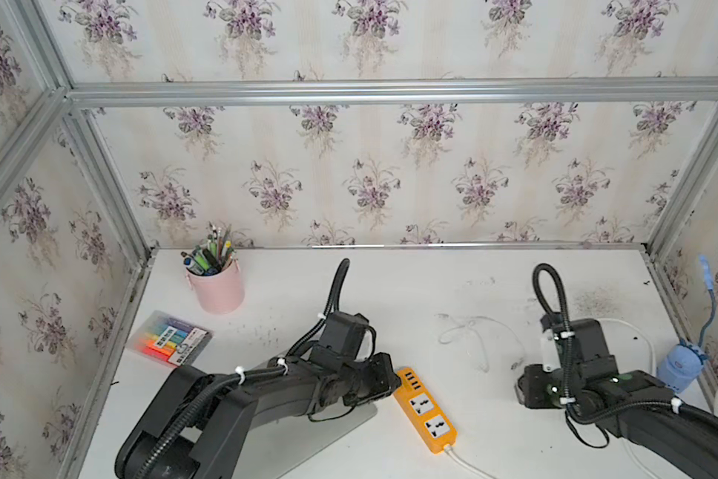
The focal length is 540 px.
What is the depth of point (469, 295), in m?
1.141
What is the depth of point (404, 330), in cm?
107.8
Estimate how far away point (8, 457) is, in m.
0.828
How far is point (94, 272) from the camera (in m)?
1.083
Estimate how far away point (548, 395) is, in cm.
79.0
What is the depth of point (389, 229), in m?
1.218
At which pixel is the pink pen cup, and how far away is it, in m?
(222, 292), 1.043 m
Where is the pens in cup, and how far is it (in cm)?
(217, 253), 104.9 cm
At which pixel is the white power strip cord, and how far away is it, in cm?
(455, 475), 89.7 cm
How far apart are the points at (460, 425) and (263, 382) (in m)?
0.441
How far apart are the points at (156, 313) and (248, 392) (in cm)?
61.5
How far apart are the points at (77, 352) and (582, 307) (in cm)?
98.8
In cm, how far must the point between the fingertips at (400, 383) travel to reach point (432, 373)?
7.1
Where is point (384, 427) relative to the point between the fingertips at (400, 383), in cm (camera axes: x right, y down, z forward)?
-2.9, 7.4, -1.3
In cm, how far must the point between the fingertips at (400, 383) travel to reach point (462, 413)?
11.9
